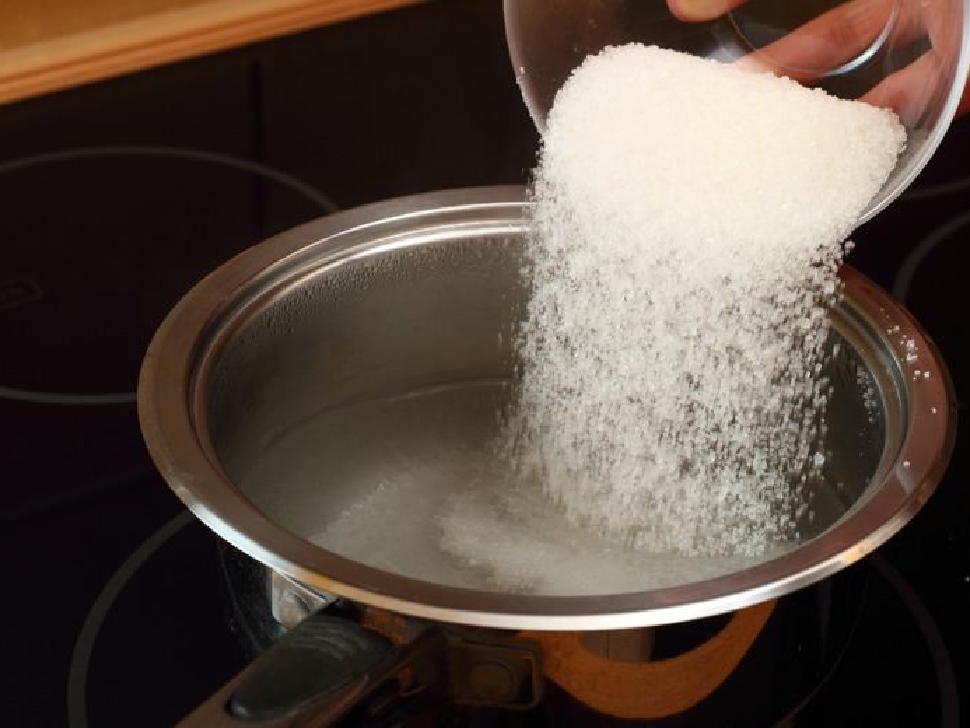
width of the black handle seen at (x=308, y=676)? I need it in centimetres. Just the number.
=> 2.0
